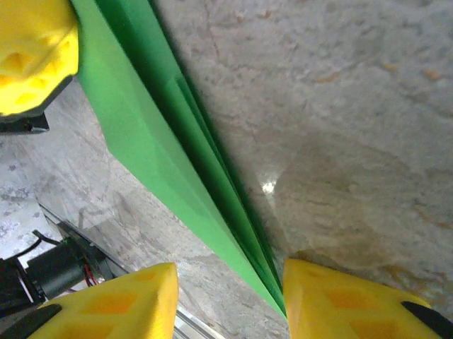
Q: What is the fingertip distance to the paper at 142,135 (m)? Return JSON.
A: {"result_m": 0.073}
